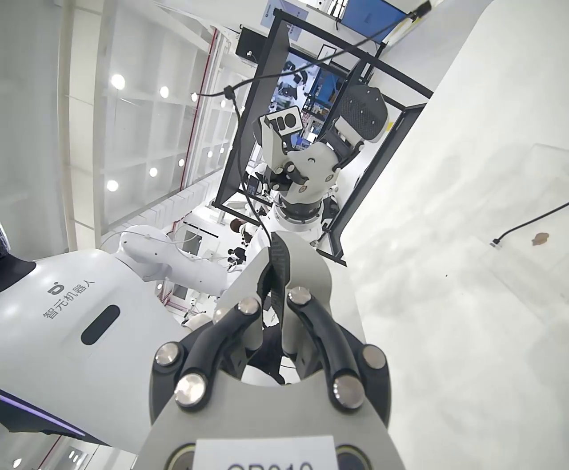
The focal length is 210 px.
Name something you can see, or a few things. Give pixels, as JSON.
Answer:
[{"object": "zip tie", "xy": [540, 239]}]

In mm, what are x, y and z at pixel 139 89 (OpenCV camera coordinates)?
(-1982, -2062, 2802)

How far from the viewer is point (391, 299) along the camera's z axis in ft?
1.05

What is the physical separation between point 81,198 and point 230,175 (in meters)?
2.75

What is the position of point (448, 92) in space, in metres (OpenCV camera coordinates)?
(0.325, -0.281, 0.383)

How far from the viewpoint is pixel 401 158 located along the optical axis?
18.16 inches

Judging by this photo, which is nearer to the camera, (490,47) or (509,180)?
(509,180)

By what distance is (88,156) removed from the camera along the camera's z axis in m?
2.36

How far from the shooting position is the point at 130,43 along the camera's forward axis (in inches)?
92.01

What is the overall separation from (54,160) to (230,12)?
3.12 meters

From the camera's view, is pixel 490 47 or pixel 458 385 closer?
pixel 458 385

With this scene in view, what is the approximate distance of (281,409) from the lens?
0.181ft

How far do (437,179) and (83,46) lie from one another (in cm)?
320.2

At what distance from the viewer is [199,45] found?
3382 mm

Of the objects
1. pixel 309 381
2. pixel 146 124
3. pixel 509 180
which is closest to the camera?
pixel 309 381

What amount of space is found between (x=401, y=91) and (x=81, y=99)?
3348mm

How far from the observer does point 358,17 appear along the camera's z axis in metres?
3.28

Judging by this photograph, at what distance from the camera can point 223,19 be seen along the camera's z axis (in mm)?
2918
